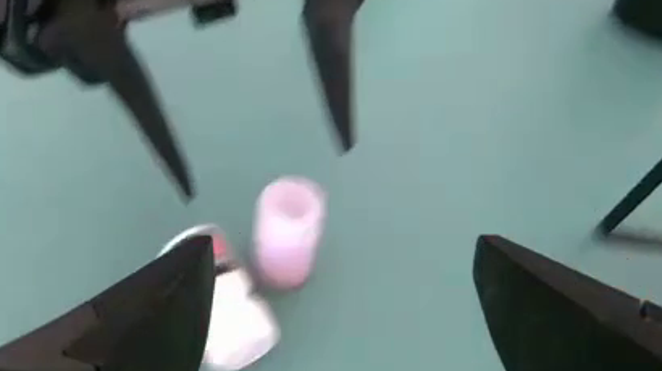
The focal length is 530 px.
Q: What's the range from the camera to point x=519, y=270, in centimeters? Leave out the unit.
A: 9.1
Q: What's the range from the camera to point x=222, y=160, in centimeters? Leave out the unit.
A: 33.8
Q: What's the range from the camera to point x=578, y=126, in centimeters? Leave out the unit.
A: 41.1
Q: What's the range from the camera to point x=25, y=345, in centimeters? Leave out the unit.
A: 6.0
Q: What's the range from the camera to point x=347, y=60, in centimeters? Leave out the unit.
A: 20.6
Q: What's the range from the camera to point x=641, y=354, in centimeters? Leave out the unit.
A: 6.5
